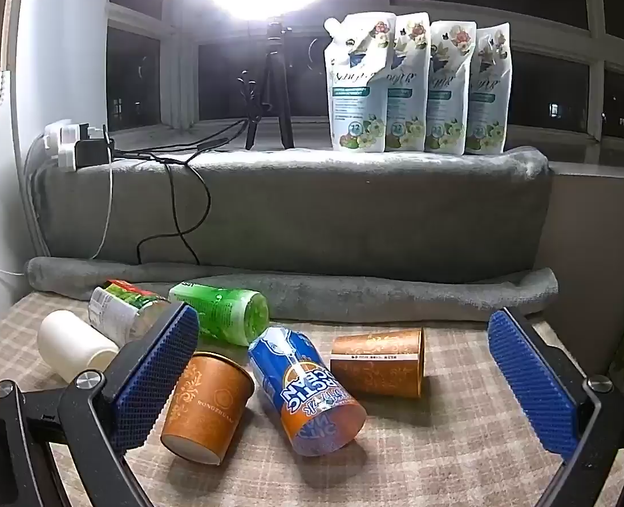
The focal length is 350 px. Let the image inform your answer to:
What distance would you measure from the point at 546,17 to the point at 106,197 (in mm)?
1424

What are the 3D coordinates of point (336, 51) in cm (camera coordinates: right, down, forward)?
(3.4, -31.0, 47.9)

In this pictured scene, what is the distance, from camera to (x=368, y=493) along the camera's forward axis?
8.63 inches

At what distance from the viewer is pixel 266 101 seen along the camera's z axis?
47.3 centimetres

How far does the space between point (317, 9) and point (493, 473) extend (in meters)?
1.194

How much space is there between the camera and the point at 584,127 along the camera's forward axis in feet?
3.242

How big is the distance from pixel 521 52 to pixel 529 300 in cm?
103.4

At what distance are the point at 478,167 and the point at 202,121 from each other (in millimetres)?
1052

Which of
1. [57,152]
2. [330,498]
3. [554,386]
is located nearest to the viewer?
[554,386]

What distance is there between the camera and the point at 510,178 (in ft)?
1.255

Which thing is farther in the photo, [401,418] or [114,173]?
[114,173]

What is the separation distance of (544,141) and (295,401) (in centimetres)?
122.4

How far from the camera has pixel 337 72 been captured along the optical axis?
0.483 metres

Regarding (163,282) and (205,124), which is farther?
(205,124)

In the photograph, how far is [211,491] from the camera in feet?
0.724

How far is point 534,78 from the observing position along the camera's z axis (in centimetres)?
94.8

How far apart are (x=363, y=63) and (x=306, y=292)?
336 millimetres

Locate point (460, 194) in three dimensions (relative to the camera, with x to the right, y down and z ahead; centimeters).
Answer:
(18.1, -7.0, 39.9)

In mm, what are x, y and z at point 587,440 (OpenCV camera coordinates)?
(54, 41, 47)

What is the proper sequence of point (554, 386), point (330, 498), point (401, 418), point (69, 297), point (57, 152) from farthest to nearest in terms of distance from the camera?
point (69, 297) → point (57, 152) → point (401, 418) → point (330, 498) → point (554, 386)

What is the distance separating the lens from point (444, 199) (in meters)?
0.404

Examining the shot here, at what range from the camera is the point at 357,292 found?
419mm
